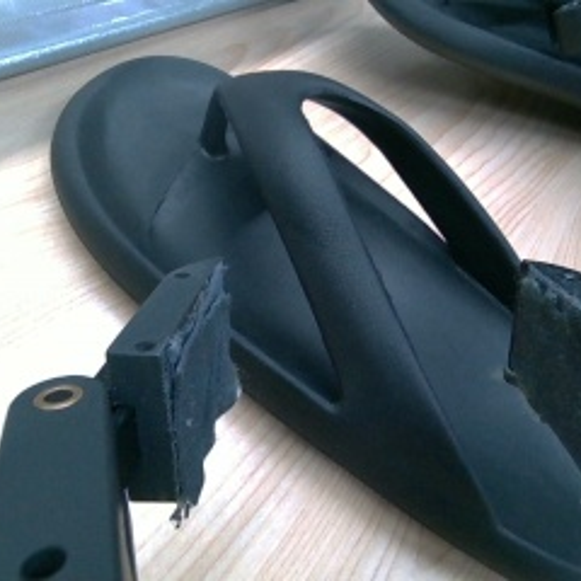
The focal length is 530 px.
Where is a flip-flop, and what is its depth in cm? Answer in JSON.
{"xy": [197, 173], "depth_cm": 21.2}
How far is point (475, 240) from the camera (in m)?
0.209
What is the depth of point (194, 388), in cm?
8.3
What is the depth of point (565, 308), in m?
0.089
